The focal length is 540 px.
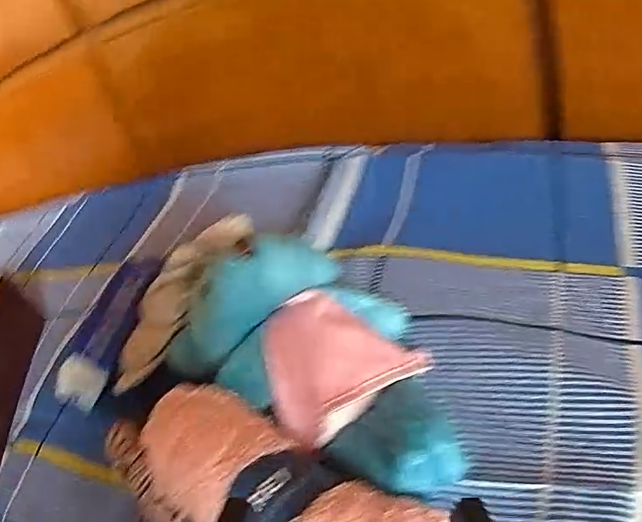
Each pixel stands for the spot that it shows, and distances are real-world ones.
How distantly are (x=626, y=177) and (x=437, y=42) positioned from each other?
16.5 centimetres

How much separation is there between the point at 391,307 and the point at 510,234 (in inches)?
3.61

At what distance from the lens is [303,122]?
17.59 inches

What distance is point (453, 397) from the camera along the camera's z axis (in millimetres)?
215

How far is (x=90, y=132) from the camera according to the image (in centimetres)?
52.9

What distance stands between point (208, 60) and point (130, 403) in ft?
0.974

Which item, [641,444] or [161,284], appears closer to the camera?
[641,444]

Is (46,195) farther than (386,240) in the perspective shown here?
Yes

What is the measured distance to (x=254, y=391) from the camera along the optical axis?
20.9 cm

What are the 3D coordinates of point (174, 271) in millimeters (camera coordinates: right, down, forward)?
(-79, 4, 282)

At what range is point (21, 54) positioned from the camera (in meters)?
0.476

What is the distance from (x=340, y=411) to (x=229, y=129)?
0.347 meters

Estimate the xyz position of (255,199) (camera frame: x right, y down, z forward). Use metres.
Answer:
(-0.048, -0.046, 0.389)

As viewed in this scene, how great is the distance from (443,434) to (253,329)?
0.090m

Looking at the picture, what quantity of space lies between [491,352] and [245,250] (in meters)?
0.116

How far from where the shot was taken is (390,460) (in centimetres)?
17.3

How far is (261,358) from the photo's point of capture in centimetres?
21.2

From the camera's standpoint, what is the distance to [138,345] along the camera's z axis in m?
0.251

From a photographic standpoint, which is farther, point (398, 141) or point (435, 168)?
point (398, 141)

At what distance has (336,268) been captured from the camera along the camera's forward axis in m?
0.245

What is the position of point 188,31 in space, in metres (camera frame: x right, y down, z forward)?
(-0.112, -0.199, 0.418)

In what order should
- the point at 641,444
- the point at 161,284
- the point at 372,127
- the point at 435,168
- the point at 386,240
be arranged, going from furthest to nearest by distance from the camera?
the point at 372,127
the point at 435,168
the point at 386,240
the point at 161,284
the point at 641,444

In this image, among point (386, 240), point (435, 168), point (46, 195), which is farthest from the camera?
point (46, 195)
